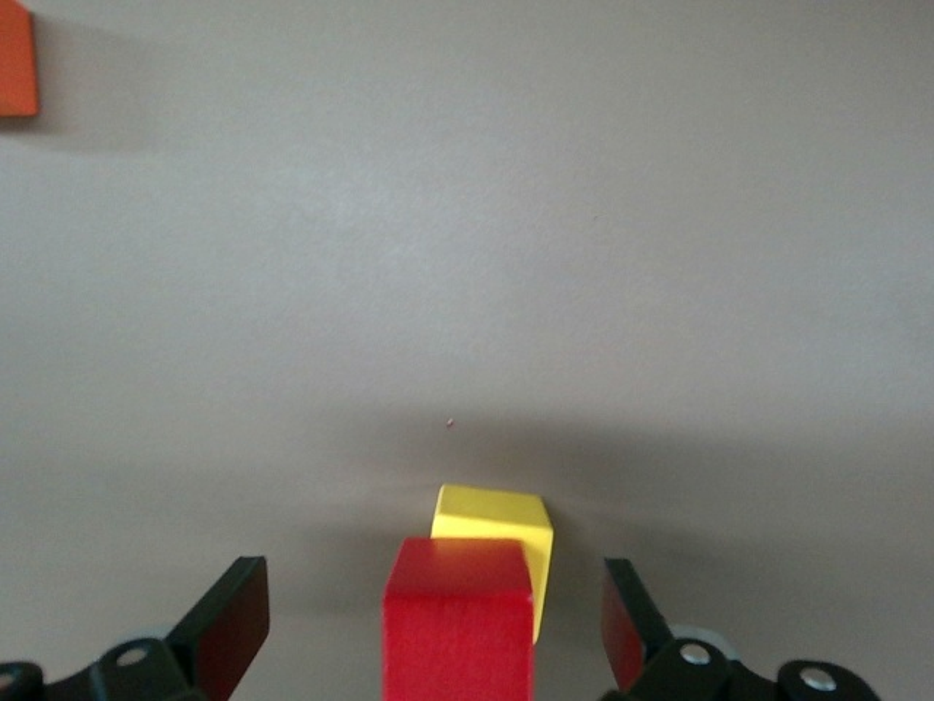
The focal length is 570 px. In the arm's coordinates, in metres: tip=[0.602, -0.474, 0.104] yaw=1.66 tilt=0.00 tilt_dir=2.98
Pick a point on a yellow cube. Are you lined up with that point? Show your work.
Yellow cube: at (502, 530)
Spot straight below the gripper: (450, 463)
Offset right in the picture: about 0.023 m
Offset up in the picture: about -0.016 m
Picture right, in the arm's axes = (cos(yaw), sin(yaw)) = (cos(1.66), sin(1.66)) = (-0.089, 0.996)
Picture up, in the arm's axes = (-sin(yaw), cos(yaw)) = (-0.996, -0.089)
Move = offset right * picture right + offset up * picture up = 0.023 * (-0.089, 0.996) + (-0.016) * (-0.996, -0.089) = (0.014, 0.024) m
Target = tip + move = (0.602, -0.474) + (0.014, 0.024) = (0.616, -0.450) m
Distance to move = sqrt(0.014^2 + 0.024^2) = 0.028 m
Lined up (within 0.02 m)? 0.028 >= 0.02, so no
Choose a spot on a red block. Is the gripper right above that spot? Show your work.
Red block: at (454, 621)
Spot straight below the gripper: (450, 463)
Offset right in the picture: about 0.005 m
Offset up in the picture: about -0.027 m
Picture right, in the arm's axes = (cos(yaw), sin(yaw)) = (cos(1.66), sin(1.66)) = (-0.089, 0.996)
Picture up, in the arm's axes = (-sin(yaw), cos(yaw)) = (-0.996, -0.089)
Move = offset right * picture right + offset up * picture up = 0.005 * (-0.089, 0.996) + (-0.027) * (-0.996, -0.089) = (0.026, 0.007) m
Target = tip + move = (0.602, -0.474) + (0.026, 0.007) = (0.628, -0.467) m
Distance to move = sqrt(0.026^2 + 0.007^2) = 0.027 m
Lined up (within 0.02 m)? 0.027 >= 0.02, so no
